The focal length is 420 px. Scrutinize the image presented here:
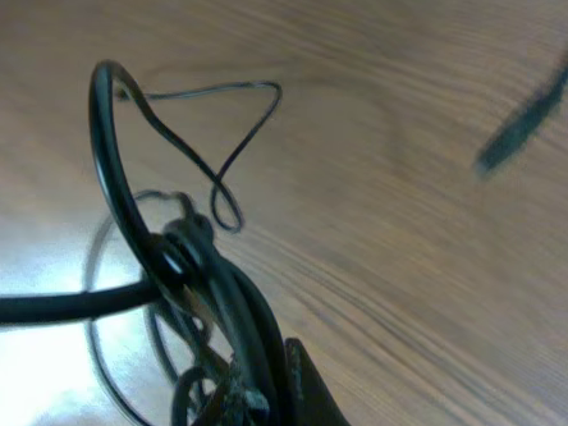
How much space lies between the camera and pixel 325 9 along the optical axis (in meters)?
0.319

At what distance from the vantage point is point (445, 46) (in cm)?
28.1

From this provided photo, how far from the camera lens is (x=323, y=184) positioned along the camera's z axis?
0.985ft

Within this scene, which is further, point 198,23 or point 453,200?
point 198,23

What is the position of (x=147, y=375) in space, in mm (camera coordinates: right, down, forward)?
(-110, 132, 335)

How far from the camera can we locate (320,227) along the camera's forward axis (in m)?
0.297

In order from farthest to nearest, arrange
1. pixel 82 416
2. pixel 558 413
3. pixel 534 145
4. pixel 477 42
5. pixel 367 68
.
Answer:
1. pixel 82 416
2. pixel 367 68
3. pixel 477 42
4. pixel 534 145
5. pixel 558 413

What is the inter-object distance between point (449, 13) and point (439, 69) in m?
0.041

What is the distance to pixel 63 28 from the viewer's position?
1.432ft

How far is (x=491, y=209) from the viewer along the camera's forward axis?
0.256 m

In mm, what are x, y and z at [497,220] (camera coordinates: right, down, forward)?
(130, 5, 254)

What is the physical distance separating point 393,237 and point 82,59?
358 mm

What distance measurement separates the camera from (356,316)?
27.9cm

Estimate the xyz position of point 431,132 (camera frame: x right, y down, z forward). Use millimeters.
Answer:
(98, -54, 276)

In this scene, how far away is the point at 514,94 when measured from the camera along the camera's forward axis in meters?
0.260

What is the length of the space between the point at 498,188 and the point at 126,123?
12.36 inches

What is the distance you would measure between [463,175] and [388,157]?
0.162ft

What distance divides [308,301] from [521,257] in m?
0.136

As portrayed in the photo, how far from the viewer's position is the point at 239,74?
0.341 metres

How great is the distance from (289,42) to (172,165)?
5.55 inches

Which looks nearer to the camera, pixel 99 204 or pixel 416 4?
pixel 416 4

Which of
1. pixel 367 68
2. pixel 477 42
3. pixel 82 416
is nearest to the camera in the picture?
pixel 477 42

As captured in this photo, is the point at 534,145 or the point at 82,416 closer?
the point at 534,145
